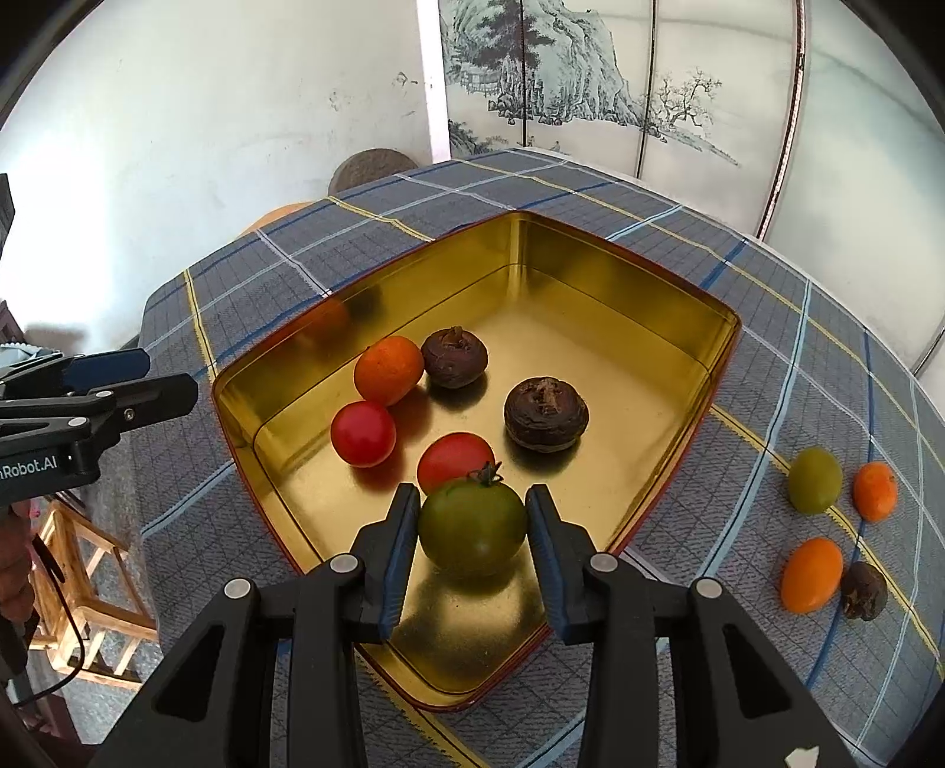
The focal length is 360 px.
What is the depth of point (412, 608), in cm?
13.0
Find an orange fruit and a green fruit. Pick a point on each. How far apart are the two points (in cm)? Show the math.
Orange fruit: pixel (388, 369), depth ≈ 16.6 cm
Green fruit: pixel (473, 521), depth ≈ 10.0 cm
Difference in the image plane ≈ 6.2 cm
Depth difference = 16.6 - 10.0 = 6.6 cm
Total distance = sqrt(difference in the image plane^2 + depth difference^2) = sqrt(6.2^2 + 6.6^2) = 9.1 cm
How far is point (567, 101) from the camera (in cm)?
86.9
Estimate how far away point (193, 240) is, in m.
1.099
